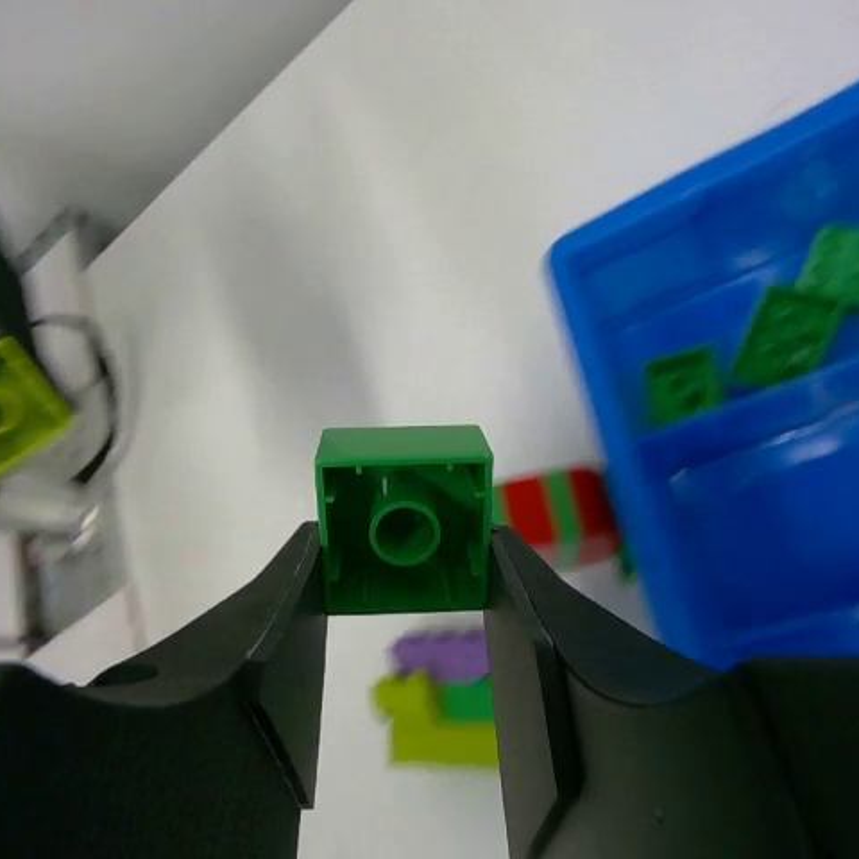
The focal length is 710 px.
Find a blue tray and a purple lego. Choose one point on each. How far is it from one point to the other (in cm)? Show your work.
Blue tray: pixel (799, 518), depth: about 29.7 cm
Purple lego: pixel (453, 657), depth: about 33.6 cm
Difference across the image: about 16.1 cm
Depth difference = 33.6 - 29.7 = 3.9 cm
Distance = sqrt(difference across the image^2 + depth difference^2) = sqrt(16.1^2 + 3.9^2) = 16.6 cm
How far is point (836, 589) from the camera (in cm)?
28.2
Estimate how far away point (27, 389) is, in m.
0.208
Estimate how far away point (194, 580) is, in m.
0.488
